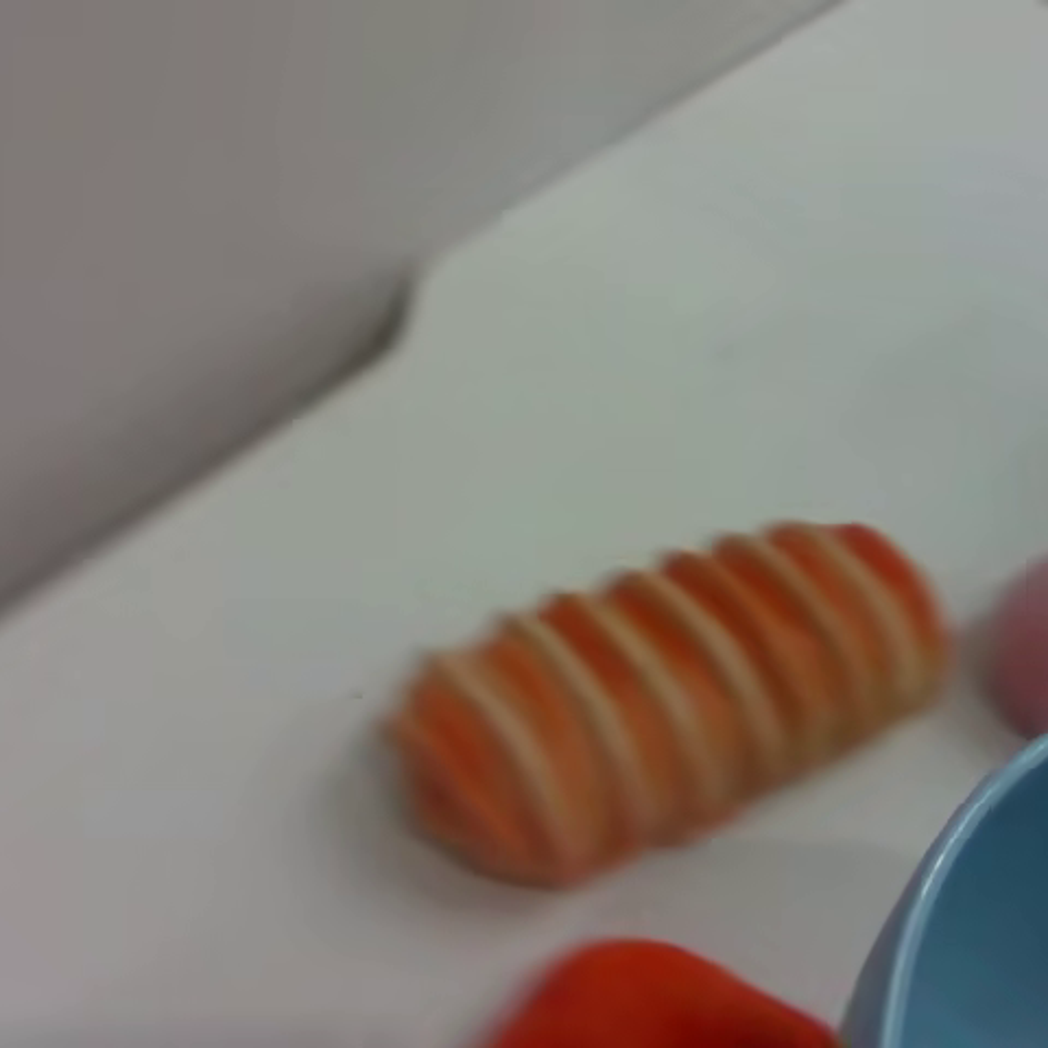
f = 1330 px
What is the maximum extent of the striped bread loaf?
Lengthwise, the striped bread loaf comes in at around 142 millimetres.
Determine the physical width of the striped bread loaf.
The real width of the striped bread loaf is roughly 63 millimetres.
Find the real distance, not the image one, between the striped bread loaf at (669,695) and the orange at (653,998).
The distance separating the striped bread loaf and the orange is roughly 81 millimetres.
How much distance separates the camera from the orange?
The orange has a depth from the camera of 234 millimetres.
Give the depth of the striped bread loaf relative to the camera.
The range from the camera to the striped bread loaf is 300 millimetres.
